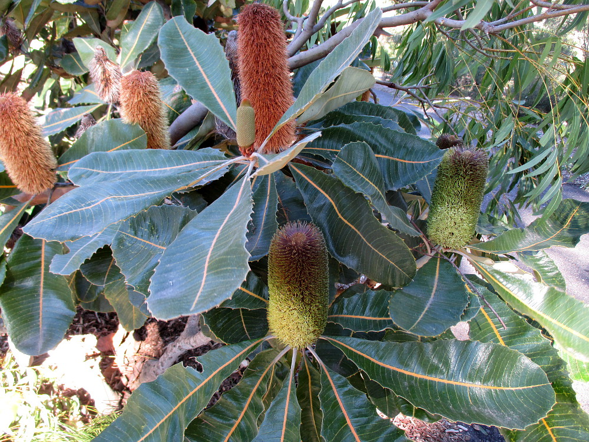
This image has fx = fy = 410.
1. What distance is the brown flower spike near (145, 107) from the camera at?
49.4 cm
2. From the camera's point of view, is the spot at (187, 2) or the banksia cone near (297, 284) farther away?
the spot at (187, 2)
3. Guess how far the banksia robur specimen near (265, 73) is from the lens.
42.3 cm
4. Need depth of the serrated green leaf near (457, 379) from the camera.
39.7 cm
5. Can you measure the brown flower spike near (145, 107) to the banksia cone near (297, 284)?
28.5 cm
6. If I'm looking through this camera, how far away is the spot at (159, 300)?
32.3 cm
